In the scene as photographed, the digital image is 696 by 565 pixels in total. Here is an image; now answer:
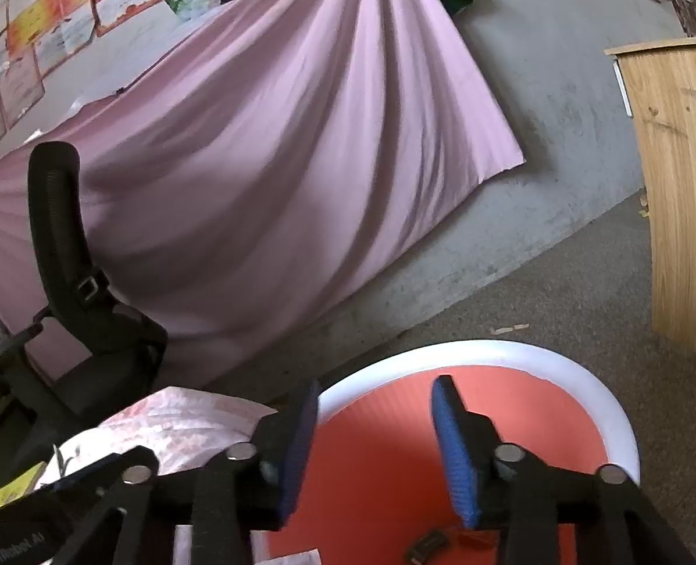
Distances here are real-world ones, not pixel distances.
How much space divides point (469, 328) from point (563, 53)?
1.262 meters

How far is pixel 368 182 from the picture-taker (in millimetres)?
1015

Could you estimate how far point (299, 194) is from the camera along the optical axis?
1.019 metres

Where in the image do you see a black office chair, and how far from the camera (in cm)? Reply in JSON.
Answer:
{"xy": [77, 322], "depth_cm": 53.1}

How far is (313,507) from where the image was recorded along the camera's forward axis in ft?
0.829

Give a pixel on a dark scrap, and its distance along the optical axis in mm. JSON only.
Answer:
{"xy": [428, 546], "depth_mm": 363}

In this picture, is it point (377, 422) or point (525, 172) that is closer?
point (377, 422)

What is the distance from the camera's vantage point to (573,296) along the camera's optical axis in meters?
1.005

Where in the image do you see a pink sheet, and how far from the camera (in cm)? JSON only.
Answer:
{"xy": [286, 148], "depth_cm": 95.2}

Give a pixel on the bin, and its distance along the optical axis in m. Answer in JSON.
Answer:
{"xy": [489, 351], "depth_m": 0.290}

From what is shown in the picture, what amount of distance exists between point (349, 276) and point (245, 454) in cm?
103.0

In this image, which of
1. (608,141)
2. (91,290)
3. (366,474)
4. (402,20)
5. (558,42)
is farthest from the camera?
(608,141)

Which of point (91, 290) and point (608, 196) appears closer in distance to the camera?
point (91, 290)

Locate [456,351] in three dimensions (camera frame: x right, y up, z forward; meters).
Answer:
(0.098, -0.062, 0.310)

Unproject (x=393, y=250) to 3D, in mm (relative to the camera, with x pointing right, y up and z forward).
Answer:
(142, 100, 1114)

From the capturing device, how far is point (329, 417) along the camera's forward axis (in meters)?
0.309

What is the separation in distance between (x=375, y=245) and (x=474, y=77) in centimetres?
64.4

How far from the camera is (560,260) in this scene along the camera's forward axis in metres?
1.216

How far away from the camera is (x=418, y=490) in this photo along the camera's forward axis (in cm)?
33.9

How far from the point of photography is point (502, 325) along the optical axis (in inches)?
41.88
